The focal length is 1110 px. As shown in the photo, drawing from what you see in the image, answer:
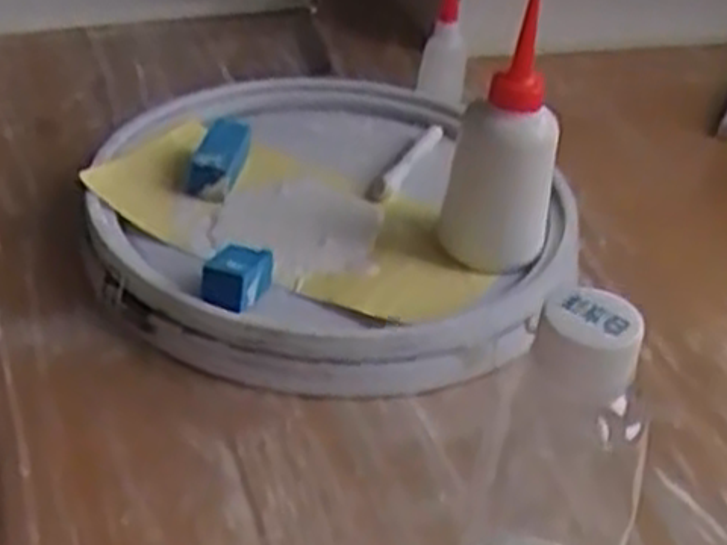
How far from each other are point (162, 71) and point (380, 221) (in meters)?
0.286

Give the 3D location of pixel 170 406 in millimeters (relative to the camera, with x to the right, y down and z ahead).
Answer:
(-99, 68, 568)

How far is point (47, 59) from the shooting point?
0.876 m

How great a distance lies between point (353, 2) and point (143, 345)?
1.945 ft

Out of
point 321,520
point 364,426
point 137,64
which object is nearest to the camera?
point 321,520

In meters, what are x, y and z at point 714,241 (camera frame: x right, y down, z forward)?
(0.263, -0.023, 0.828)

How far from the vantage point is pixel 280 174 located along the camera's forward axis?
742mm

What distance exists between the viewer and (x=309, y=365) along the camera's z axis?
0.567 meters

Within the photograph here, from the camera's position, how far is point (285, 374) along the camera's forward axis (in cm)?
56.9

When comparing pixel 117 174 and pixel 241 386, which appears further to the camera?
pixel 117 174

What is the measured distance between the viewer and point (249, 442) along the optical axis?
545 millimetres

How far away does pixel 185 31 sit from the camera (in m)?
0.922

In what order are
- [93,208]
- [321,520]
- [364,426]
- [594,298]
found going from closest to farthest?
[594,298] < [321,520] < [364,426] < [93,208]

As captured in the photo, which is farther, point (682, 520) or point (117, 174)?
point (117, 174)

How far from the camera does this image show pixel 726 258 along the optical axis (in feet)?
2.710

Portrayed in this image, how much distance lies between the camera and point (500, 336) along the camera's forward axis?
1.962 ft

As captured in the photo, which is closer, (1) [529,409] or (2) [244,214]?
(1) [529,409]

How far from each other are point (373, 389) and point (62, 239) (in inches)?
8.46

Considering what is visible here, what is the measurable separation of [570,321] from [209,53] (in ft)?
2.065

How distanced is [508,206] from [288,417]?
0.186 m

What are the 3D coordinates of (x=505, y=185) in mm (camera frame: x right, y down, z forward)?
(82, -50, 638)

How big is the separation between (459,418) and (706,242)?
0.343 meters

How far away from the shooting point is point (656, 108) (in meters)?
0.870
